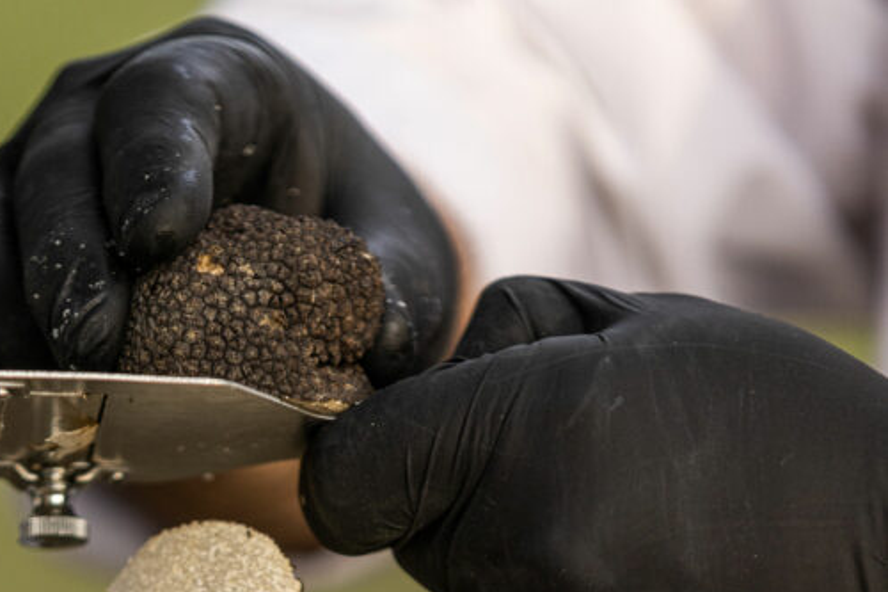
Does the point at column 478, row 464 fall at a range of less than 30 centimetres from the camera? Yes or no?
No.
